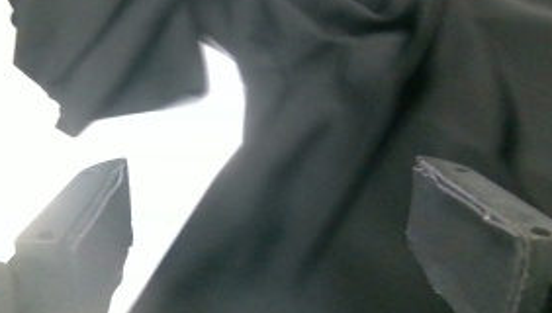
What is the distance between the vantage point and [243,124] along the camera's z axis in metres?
0.16

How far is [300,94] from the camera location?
0.16 meters

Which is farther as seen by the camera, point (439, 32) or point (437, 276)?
point (439, 32)

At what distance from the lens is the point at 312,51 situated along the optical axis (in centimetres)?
16.8

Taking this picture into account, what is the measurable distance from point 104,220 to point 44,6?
162mm

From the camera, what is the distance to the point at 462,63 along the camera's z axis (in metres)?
0.17

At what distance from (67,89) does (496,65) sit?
0.567ft

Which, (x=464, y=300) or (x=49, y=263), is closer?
(x=49, y=263)

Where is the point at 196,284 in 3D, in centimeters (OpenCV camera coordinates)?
(-2.5, 4.0, 13.0)

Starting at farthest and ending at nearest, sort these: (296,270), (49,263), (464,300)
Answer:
1. (296,270)
2. (464,300)
3. (49,263)

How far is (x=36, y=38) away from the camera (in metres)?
0.19

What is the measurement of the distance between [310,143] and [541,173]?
0.245ft

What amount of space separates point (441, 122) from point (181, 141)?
0.09 m

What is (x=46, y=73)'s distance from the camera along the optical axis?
0.18 meters

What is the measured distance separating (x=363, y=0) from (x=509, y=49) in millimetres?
59

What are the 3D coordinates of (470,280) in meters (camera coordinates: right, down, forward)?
(0.036, 0.023, 0.084)

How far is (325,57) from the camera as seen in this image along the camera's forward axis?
0.540 ft

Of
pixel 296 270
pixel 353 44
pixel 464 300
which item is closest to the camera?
pixel 464 300

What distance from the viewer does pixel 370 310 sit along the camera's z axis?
12.5 centimetres

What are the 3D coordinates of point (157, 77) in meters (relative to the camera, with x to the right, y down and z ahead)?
(-0.050, -0.034, 0.176)

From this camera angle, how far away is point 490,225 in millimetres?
78

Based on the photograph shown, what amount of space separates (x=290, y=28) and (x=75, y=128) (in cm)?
9.7
